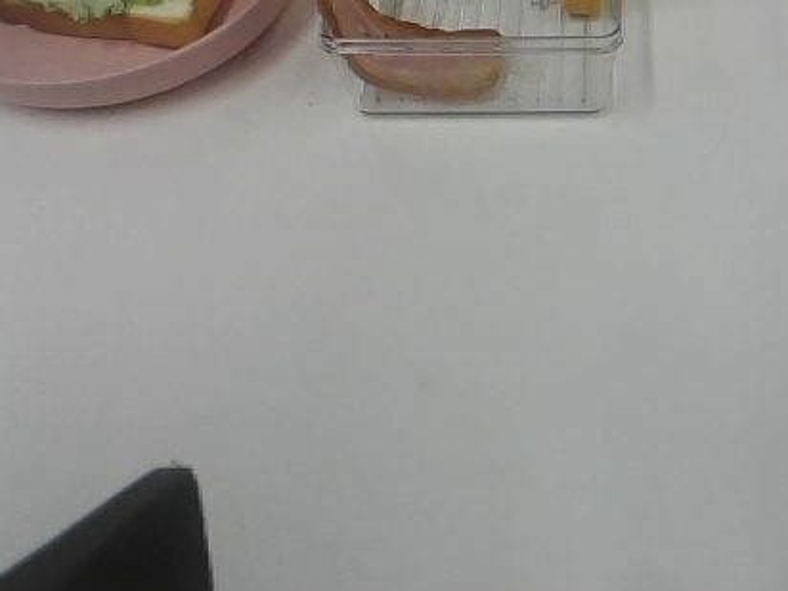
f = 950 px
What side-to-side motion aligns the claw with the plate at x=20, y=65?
9.4 in to the left.
